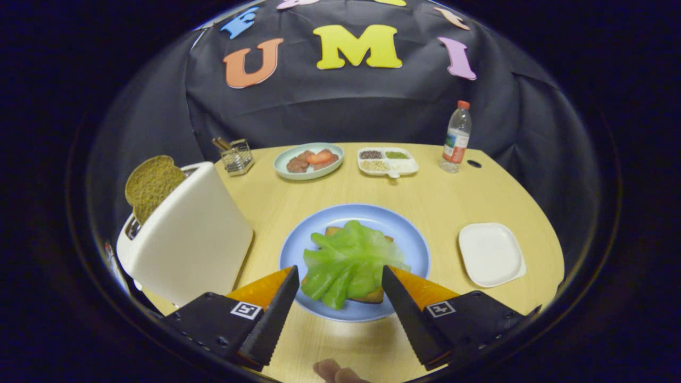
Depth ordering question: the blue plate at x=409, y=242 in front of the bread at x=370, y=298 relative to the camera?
No.
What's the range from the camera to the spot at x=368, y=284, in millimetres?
153mm.
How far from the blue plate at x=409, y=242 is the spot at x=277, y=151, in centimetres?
58.8cm.
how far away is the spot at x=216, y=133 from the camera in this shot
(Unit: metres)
0.639m.
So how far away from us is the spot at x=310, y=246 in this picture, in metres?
0.235m.
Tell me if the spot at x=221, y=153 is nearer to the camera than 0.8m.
Yes.
